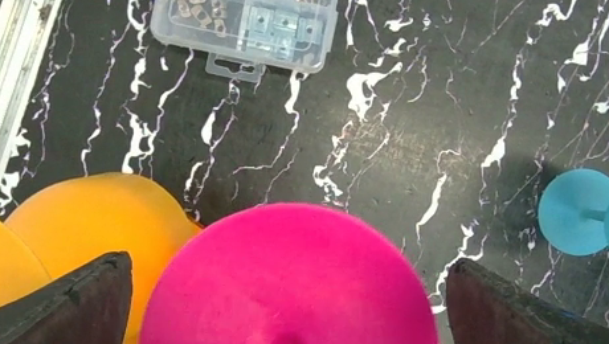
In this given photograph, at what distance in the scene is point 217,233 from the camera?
0.462ft

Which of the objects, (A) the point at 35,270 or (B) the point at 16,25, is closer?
(A) the point at 35,270

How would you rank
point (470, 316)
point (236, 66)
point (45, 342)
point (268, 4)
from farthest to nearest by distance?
point (236, 66) > point (268, 4) > point (470, 316) > point (45, 342)

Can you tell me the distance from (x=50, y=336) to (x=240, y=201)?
1.253 ft

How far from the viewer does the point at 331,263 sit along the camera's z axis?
141 millimetres

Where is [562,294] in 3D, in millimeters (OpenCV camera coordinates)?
(223, 106, 492)

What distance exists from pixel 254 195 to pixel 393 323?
345mm

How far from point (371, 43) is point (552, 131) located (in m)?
0.171

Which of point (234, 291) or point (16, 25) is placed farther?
point (16, 25)

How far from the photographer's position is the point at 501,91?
486 millimetres

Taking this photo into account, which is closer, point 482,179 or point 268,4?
point 268,4

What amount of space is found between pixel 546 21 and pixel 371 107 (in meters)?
0.163

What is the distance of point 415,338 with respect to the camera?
14.1 cm

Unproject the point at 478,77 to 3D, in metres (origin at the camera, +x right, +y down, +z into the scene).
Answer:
(0.145, -0.079, 0.485)

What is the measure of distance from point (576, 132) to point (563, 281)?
12.7 centimetres

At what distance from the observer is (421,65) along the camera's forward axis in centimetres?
48.3

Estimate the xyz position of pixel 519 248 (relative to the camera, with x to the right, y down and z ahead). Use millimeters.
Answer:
(184, 65, 489)

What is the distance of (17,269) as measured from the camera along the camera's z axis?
0.462 feet

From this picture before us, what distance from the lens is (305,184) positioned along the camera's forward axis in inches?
18.95

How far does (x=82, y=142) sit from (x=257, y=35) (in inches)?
6.76

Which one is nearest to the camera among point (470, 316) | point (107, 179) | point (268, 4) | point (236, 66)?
point (470, 316)

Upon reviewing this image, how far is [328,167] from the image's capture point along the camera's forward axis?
0.482 m

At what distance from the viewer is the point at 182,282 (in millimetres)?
141
